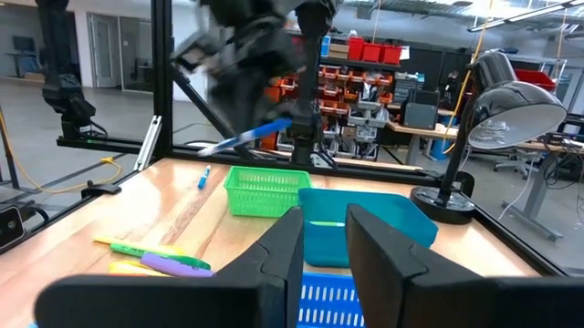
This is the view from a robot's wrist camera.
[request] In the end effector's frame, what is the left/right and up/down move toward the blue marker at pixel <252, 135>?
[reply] Aligning the claw with the blue marker at pixel <252, 135> in gripper coordinates takes 5.8cm left and 3.3cm down.
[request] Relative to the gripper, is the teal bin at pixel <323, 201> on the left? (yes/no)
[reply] no
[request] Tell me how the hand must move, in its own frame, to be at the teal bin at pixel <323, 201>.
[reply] The hand-frame displacement from the fingertips to the teal bin at pixel <323, 201> is 3.9cm right, 17.5cm down and 34.6cm forward.
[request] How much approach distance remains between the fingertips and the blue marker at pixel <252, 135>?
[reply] The blue marker at pixel <252, 135>: 23.9cm.
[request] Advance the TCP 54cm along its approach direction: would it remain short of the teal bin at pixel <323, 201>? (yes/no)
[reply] no
